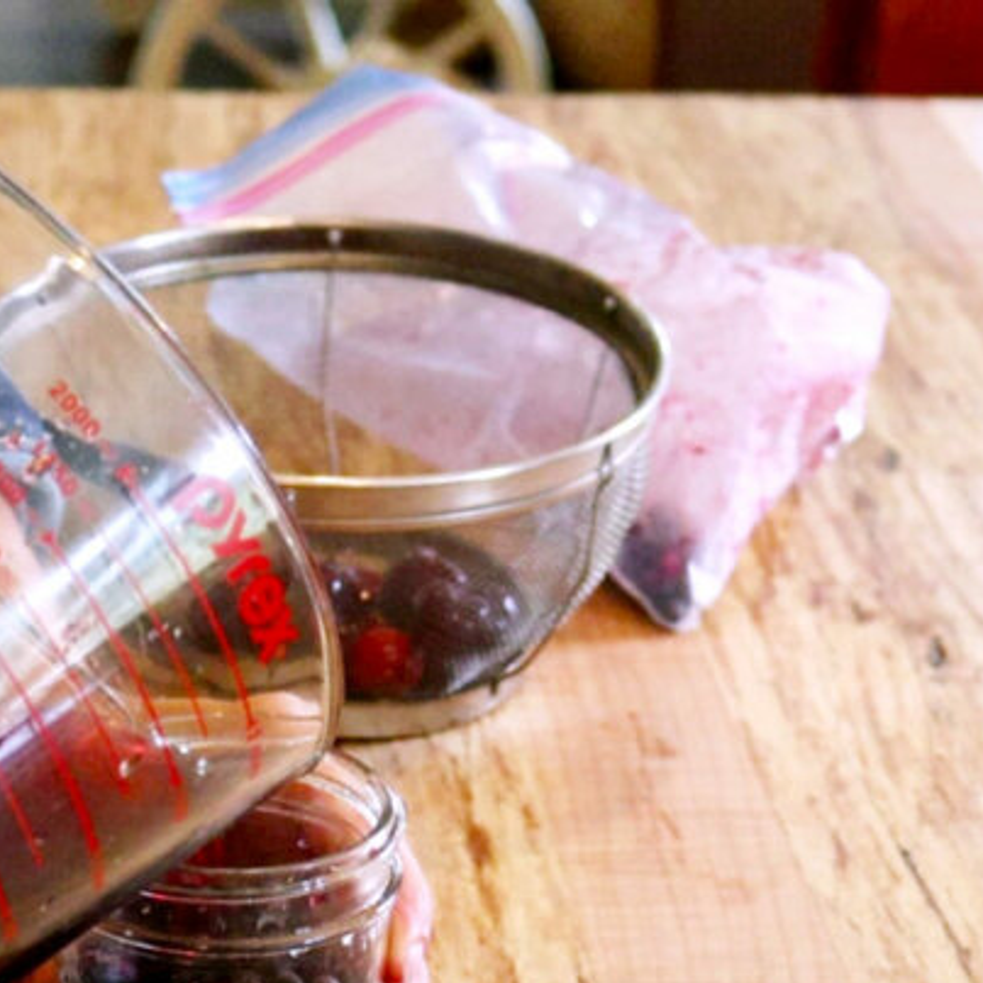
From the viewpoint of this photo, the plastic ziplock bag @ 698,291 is 119 centimeters away.
